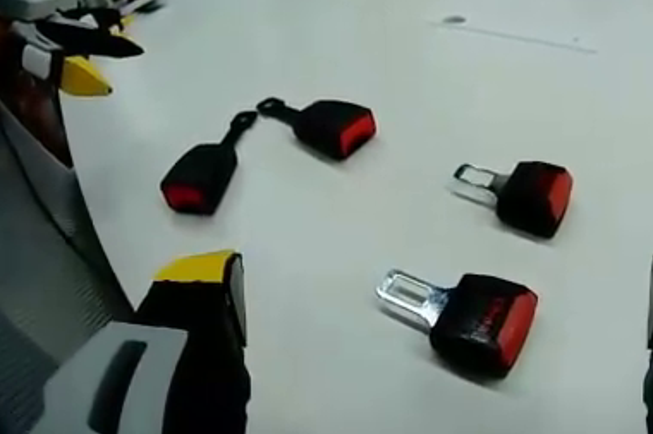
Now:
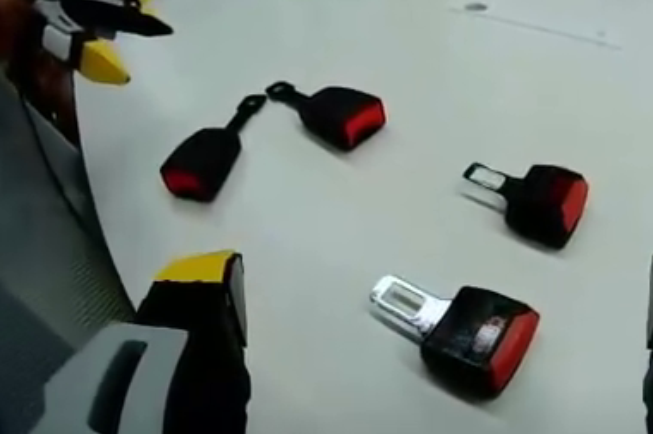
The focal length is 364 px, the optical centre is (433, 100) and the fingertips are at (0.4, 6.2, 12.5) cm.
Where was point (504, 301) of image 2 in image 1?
[504, 284]
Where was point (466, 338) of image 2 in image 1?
[472, 320]
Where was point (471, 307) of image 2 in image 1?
[474, 293]
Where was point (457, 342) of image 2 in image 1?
[464, 324]
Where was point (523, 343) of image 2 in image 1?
[525, 323]
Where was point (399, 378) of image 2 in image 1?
[406, 365]
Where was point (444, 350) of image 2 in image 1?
[452, 333]
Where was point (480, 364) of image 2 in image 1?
[487, 342]
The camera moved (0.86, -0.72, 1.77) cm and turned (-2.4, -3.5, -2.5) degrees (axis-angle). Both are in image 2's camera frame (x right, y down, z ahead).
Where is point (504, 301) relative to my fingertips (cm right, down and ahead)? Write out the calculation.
Same point in image 1: (504, 284)
Lens distortion: too large to triangulate
Depth ≈ 16.4 cm
Right of the camera ≈ 3.6 cm
Down from the camera ≈ 10.3 cm
Offset = (right, down, depth) - fingertips = (3.6, 10.3, 16.4) - (0.4, 6.2, 12.5) = (3.2, 4.1, 3.9) cm
If I closed now, would that point be between the fingertips? no
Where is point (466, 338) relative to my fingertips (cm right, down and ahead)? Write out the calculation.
Same point in image 1: (472, 320)
Lens distortion: too large to triangulate
Depth ≈ 14.7 cm
Right of the camera ≈ 1.6 cm
Down from the camera ≈ 11.5 cm
Offset = (right, down, depth) - fingertips = (1.6, 11.5, 14.7) - (0.4, 6.2, 12.5) = (1.2, 5.3, 2.2) cm
If I closed now, would that point be between the fingertips? no
